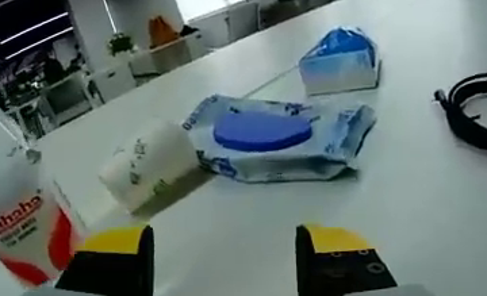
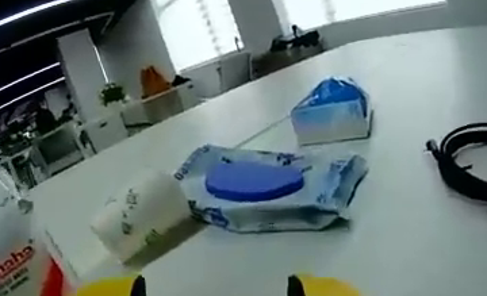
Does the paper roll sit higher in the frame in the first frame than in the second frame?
Yes

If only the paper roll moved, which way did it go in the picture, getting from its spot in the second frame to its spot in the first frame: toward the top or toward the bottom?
Toward the top

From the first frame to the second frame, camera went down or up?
Up

